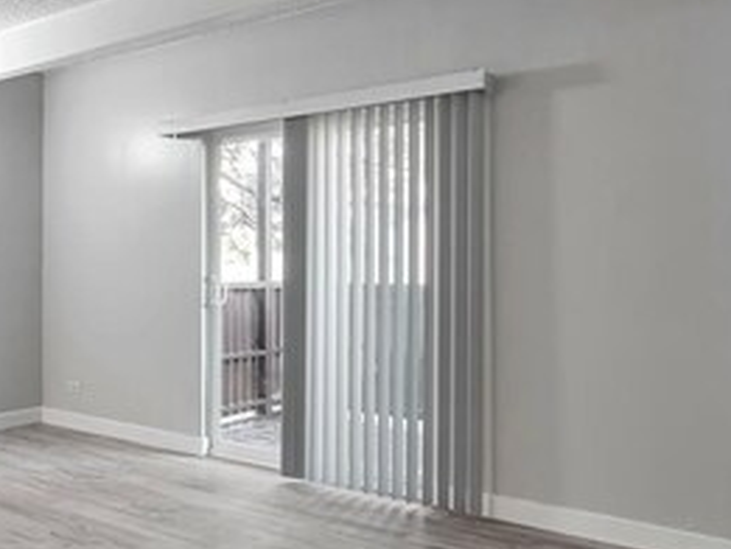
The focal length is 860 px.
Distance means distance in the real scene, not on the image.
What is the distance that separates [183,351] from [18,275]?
159 centimetres

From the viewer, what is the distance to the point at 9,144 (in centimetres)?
602

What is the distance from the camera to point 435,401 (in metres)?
4.55

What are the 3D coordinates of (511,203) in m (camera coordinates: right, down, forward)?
(0.67, -0.35, 4.47)

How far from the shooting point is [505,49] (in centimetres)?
447

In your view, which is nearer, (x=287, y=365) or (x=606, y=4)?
(x=606, y=4)

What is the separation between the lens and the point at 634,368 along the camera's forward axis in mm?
4203

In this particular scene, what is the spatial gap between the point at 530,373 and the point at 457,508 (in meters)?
0.76

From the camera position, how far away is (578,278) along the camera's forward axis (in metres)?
4.33

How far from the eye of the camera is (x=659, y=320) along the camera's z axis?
13.6 ft

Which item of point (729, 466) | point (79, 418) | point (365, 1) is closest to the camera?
point (729, 466)

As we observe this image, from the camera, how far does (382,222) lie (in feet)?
15.5

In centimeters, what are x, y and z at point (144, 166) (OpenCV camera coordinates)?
(-153, -75, 576)

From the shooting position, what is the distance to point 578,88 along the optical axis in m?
4.31

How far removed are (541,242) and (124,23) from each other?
2.50m

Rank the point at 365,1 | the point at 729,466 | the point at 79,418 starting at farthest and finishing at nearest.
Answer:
the point at 79,418 > the point at 365,1 > the point at 729,466

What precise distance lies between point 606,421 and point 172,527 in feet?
6.74

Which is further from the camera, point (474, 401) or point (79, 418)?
point (79, 418)

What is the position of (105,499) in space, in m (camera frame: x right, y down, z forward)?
(-1.38, 1.21, 4.40)

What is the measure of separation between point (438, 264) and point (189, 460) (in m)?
2.11

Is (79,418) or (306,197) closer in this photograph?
(306,197)

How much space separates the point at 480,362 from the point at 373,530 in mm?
981

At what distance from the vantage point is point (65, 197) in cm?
619
